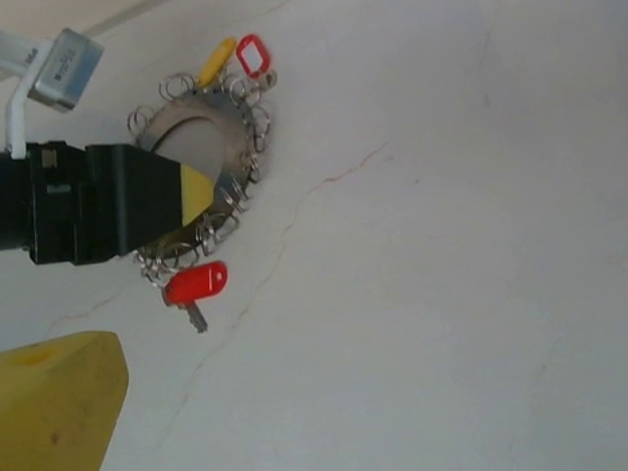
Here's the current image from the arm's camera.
Q: What is the projected distance from the fingertips to the red tag at pixel (197, 283) along the approach direction in cm?
A: 20.5 cm.
Q: Which direction and how far sideways to align the fingertips with the red tag at pixel (197, 283) in cm?
A: 12.2 cm left.
